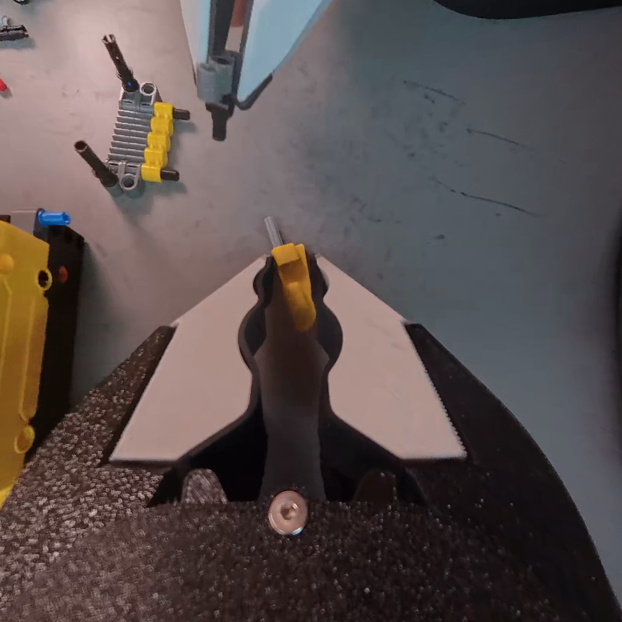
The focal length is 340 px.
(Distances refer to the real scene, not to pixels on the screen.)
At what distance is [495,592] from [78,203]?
0.607 feet

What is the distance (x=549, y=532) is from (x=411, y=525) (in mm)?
23

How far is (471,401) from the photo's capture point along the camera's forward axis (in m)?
0.077

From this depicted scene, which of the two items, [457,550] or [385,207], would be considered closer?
[457,550]

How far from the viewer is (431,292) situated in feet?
0.527

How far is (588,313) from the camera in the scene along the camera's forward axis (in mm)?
167

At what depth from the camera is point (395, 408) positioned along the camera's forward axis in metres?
0.075

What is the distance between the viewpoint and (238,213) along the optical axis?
0.513 feet

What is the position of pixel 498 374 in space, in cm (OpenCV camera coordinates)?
(8.3, 2.7, 15.8)

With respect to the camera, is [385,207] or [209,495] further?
[385,207]

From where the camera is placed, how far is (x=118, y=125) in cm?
14.9

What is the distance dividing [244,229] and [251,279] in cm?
5.0

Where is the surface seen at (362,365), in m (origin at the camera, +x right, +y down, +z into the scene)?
(0.012, 0.013, 0.085)

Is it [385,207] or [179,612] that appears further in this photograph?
[385,207]

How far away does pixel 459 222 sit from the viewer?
168mm

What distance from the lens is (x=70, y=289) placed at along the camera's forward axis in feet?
0.442

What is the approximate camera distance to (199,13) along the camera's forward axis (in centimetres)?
9.3

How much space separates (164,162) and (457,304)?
0.490ft

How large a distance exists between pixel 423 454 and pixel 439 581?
2.1cm

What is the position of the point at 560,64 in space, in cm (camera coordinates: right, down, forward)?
(13.8, -13.8, 19.0)

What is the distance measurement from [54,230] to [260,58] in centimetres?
9.6
